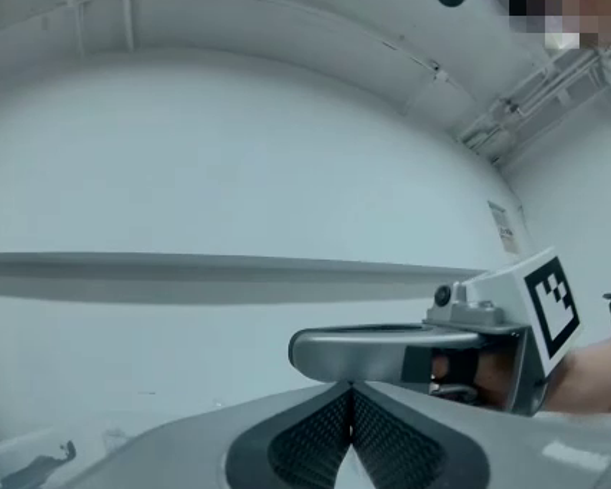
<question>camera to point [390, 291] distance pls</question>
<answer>Roughly 1098 millimetres</answer>
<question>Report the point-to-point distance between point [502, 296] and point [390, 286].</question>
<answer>Roughly 1092 millimetres</answer>
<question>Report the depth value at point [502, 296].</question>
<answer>Roughly 96 millimetres</answer>
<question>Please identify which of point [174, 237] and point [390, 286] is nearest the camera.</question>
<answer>Point [174, 237]</answer>
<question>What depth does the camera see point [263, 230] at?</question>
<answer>Roughly 899 millimetres</answer>
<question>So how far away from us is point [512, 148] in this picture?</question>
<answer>Roughly 1908 millimetres</answer>
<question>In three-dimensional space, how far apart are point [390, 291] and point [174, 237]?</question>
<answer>Roughly 1046 millimetres</answer>
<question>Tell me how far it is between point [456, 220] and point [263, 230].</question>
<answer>Roughly 1341 millimetres</answer>
